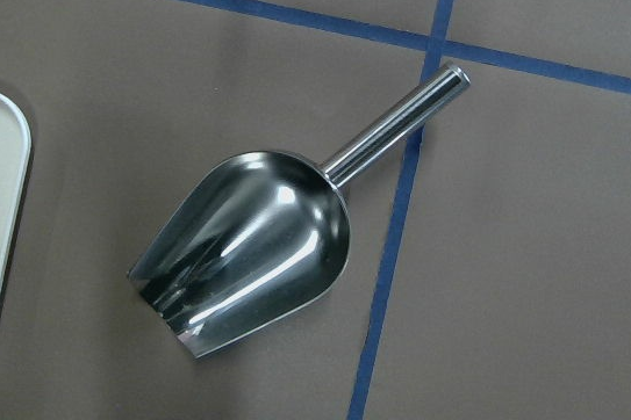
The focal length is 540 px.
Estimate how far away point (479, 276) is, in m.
0.35
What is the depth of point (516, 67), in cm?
34.8
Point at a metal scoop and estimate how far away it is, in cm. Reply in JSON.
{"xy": [255, 245], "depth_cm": 32.7}
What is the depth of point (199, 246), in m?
0.33
